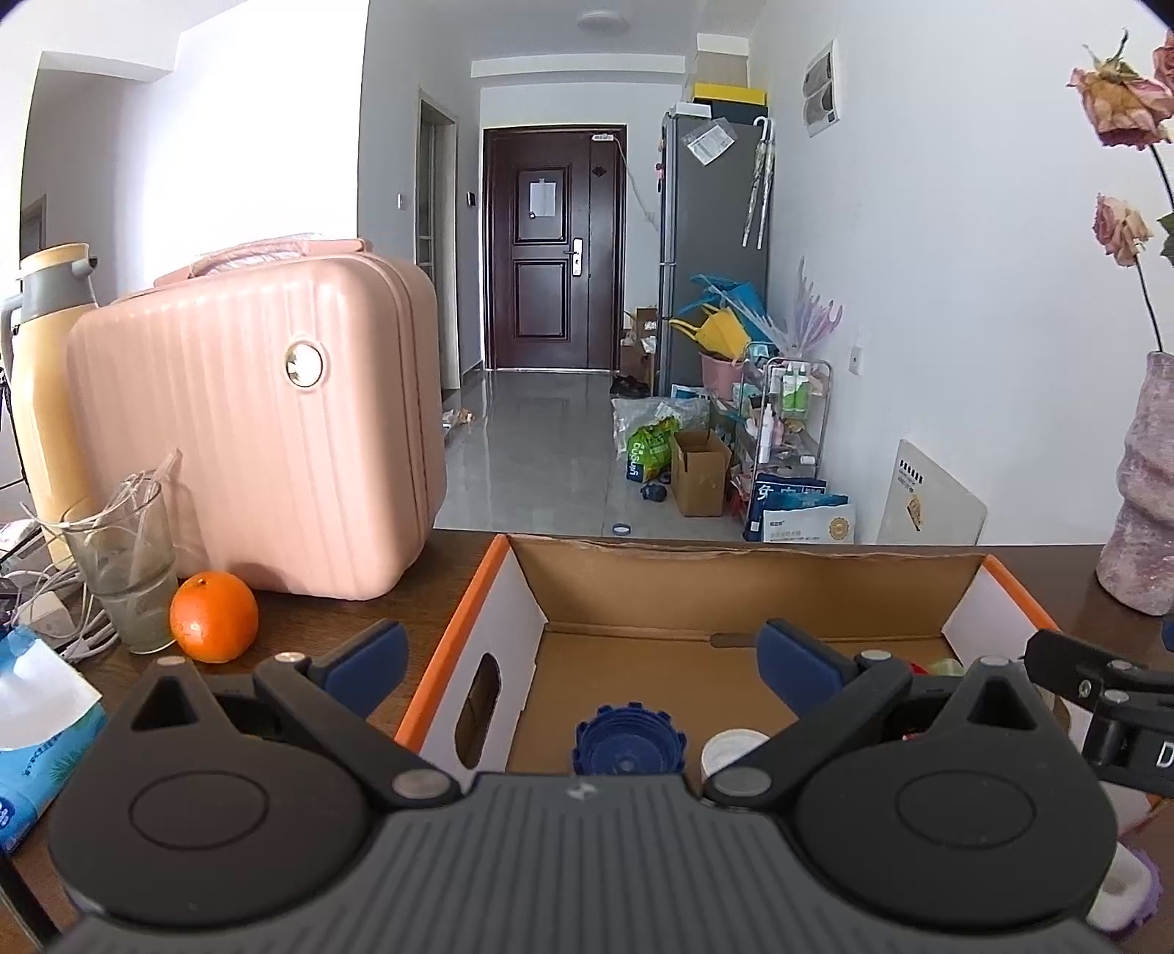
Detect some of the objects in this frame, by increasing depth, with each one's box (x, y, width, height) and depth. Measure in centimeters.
1. white round lid: [701, 728, 68, 51]; 23.9 cm
2. blue plastic lid: [572, 702, 114, 73]; 24.9 cm
3. orange fruit: [169, 572, 90, 91]; 28.0 cm
4. pink suitcase: [67, 239, 378, 361]; 28.7 cm
5. clear glass cup: [62, 481, 116, 174]; 28.8 cm
6. open cardboard box: [396, 536, 659, 251]; 34.7 cm
7. brown cardboard carton: [671, 432, 60, 85]; 210.4 cm
8. gray refrigerator: [656, 115, 112, 281]; 250.4 cm
9. brown cardboard carton: [633, 307, 26, 34]; 379.0 cm
10. brown cardboard carton: [619, 343, 30, 39]; 403.9 cm

